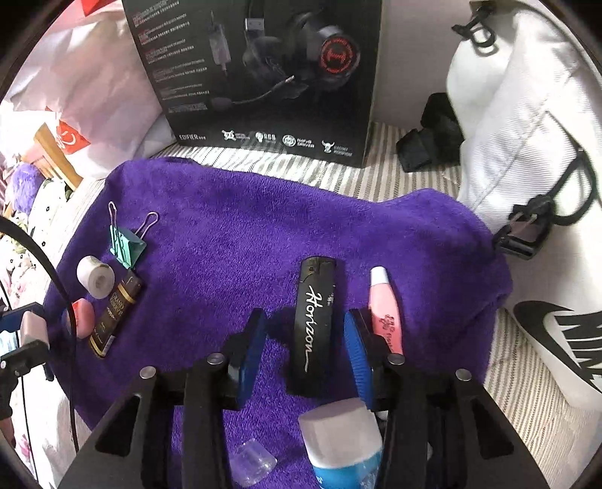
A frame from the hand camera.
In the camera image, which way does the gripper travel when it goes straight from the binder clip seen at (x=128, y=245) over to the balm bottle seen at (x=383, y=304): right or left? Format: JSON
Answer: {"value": "right"}
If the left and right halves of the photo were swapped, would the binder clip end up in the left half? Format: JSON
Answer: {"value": "no"}
